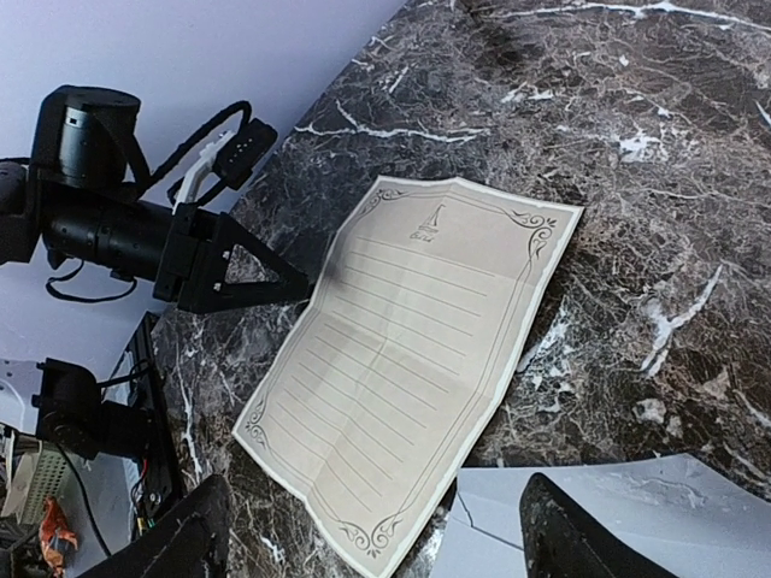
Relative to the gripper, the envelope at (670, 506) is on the right.
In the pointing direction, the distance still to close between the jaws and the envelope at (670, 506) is 0.02 metres.
